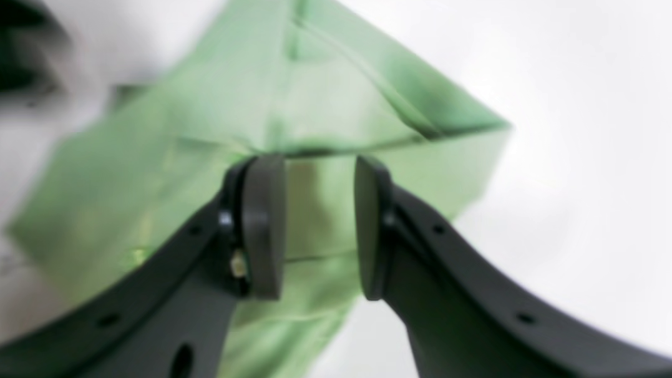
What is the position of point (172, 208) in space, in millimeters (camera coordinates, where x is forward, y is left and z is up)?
(214, 105, -12)

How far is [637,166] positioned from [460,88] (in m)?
0.11

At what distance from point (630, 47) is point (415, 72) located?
137mm

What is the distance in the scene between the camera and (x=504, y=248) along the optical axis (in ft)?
0.66

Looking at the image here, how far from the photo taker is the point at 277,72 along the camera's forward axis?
23.5 cm

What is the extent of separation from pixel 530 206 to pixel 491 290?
16.5 cm

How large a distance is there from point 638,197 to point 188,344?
0.25m

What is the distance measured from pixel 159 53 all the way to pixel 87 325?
0.24 meters

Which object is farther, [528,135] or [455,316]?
[528,135]

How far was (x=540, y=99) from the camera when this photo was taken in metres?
0.22

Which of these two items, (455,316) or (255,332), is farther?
(255,332)

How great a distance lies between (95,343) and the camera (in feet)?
0.16

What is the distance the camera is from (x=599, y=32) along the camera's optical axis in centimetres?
23.2

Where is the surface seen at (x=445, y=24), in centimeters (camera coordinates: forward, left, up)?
(23.9, -7.4, 11.2)

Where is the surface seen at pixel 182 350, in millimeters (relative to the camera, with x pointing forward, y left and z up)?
(68, 32, -33)

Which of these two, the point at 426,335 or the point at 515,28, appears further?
the point at 515,28

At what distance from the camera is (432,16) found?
0.24m

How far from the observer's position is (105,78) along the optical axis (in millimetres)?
241

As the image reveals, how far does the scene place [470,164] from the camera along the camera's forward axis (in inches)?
8.33

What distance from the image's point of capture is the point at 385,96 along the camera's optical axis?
22.5cm

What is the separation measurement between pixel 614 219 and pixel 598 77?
0.09 metres
